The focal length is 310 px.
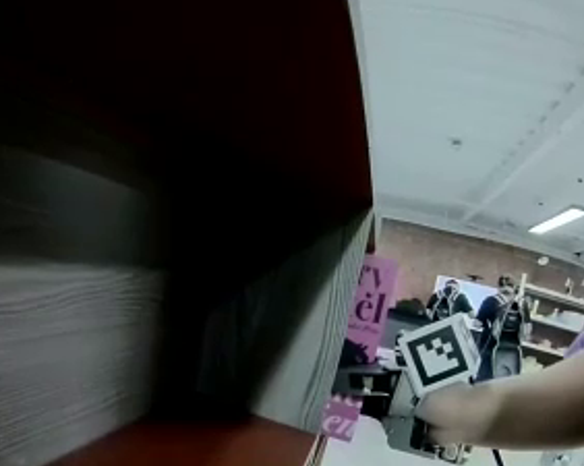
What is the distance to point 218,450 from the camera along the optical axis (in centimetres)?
17.9

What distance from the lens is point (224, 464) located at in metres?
0.164

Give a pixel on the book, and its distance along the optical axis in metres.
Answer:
(365, 303), 0.371 metres

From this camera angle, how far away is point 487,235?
424.2 cm

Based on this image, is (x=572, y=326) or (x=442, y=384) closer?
(x=442, y=384)

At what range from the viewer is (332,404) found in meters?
0.350

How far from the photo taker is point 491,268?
417.6cm

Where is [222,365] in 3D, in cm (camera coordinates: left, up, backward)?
(6.5, -12.0, -26.5)

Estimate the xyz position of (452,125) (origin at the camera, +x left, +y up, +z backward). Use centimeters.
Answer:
(-147.3, 106.0, -285.4)

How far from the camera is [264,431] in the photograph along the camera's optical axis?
0.720 ft

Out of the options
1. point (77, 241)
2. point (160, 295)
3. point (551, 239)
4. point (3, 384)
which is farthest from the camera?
point (551, 239)

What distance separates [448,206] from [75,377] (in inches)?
194.39

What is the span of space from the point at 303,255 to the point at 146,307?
0.131 m

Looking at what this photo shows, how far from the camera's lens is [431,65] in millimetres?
2201

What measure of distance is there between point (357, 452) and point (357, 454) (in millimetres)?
29

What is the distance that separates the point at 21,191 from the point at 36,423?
12.1 cm

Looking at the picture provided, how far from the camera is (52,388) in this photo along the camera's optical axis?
0.428 ft

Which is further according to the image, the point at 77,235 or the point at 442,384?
the point at 442,384
